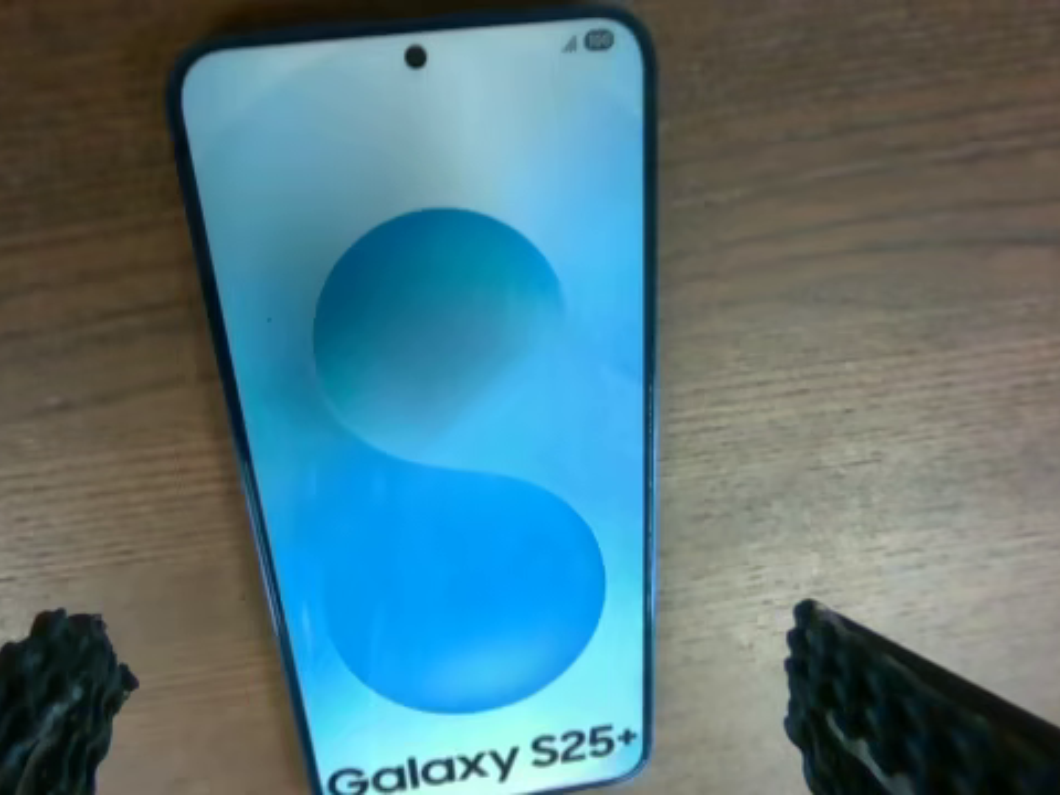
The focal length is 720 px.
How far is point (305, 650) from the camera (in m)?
0.14
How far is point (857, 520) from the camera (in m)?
0.16
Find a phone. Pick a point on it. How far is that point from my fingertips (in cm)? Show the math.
Where the fingertips would meet: at (451, 652), depth ~ 9.5 cm
Phone: at (416, 155), depth ~ 11.1 cm
Ahead = object depth - fingertip depth = 11.1 - 9.5 = 1.6 cm
Right of the fingertips ~ -0.6 cm
Down from the fingertips ~ -7.2 cm
Distance = sqrt(ahead**2 + right**2 + down**2) = sqrt(1.6**2 + (-0.6)**2 + (-7.2)**2) = 7.4 cm
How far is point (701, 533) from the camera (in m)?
0.15
